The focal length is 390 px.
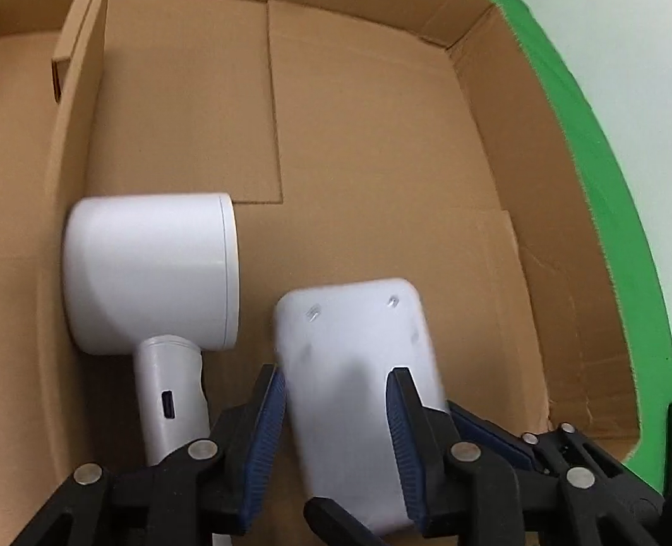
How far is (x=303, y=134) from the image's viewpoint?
20.9cm

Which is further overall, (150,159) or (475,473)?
(150,159)

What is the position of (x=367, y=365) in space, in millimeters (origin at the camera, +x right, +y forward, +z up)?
(13, 155, -38)

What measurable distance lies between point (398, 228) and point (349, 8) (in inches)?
7.27

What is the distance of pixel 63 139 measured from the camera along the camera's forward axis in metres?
0.094

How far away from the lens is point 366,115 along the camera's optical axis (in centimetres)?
23.4

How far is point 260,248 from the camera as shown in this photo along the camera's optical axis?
0.179 m

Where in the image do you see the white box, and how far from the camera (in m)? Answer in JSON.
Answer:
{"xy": [359, 393], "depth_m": 0.151}

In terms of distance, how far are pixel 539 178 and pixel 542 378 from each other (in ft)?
0.457

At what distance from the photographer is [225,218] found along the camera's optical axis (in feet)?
0.384

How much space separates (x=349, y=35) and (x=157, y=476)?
0.292 m

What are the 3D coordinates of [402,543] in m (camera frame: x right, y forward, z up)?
(0.030, 0.141, -0.121)

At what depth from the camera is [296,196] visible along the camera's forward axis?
19.6 cm

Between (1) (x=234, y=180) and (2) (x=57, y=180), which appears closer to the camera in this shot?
(2) (x=57, y=180)

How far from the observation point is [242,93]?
0.201 metres

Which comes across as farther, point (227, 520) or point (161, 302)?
point (161, 302)

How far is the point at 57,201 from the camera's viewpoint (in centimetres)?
9.1

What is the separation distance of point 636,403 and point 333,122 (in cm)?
25.5
